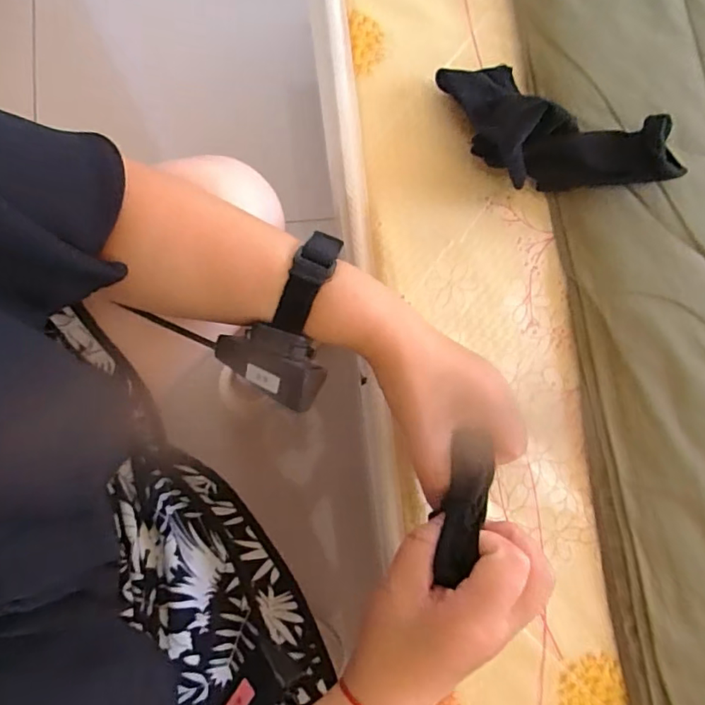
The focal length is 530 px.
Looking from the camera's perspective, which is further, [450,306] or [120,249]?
[450,306]

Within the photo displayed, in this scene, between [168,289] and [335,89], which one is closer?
[168,289]

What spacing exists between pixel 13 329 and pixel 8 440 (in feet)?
0.169

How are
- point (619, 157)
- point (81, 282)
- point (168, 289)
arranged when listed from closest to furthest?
point (81, 282), point (168, 289), point (619, 157)

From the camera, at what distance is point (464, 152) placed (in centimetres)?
45.6

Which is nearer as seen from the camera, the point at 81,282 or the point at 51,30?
the point at 81,282

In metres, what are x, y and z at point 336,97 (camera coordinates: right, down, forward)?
(-0.015, -0.234, 0.469)

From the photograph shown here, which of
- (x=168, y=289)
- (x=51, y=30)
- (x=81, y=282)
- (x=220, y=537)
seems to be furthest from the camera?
(x=51, y=30)

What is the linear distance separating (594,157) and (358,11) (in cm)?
25.1

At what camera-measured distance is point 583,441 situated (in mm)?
438

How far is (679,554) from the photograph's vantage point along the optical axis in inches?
16.23

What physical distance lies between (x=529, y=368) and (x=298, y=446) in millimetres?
1068

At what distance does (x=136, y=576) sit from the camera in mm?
386

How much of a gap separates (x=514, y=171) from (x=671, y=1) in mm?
237

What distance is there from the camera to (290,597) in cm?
50.9

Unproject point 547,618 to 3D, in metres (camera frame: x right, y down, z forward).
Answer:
(0.147, 0.200, 0.413)

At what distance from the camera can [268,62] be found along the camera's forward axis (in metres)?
1.072

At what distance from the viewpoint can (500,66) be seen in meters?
0.459

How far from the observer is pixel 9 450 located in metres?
0.228

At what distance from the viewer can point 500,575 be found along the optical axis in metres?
0.278

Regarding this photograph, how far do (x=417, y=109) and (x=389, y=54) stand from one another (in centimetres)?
5.9

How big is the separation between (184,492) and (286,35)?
3.158 feet

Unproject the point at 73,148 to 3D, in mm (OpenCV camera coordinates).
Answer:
(-163, -119, 297)
